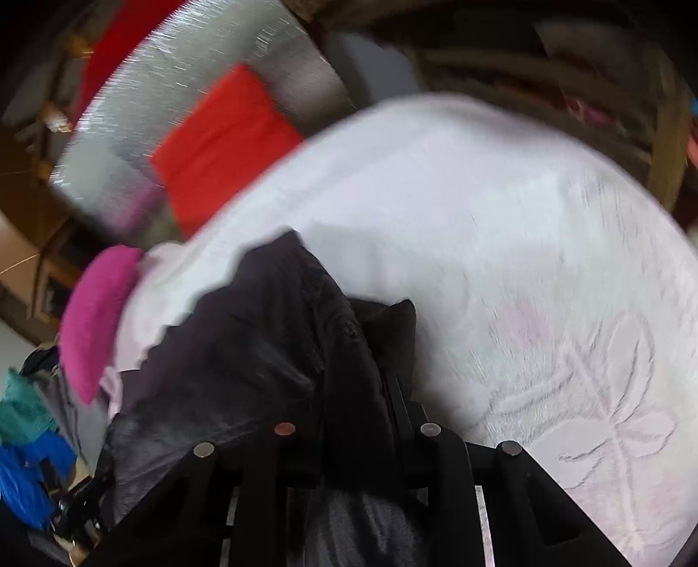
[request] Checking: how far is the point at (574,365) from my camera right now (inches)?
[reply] 4.3 inches.
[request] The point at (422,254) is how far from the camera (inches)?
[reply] 7.7 inches.
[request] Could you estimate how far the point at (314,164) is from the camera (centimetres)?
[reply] 38.2 centimetres.
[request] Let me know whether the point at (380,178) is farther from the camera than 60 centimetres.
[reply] No.
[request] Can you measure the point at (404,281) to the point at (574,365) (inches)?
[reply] 5.1 inches.
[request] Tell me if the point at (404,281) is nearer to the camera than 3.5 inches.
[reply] No.
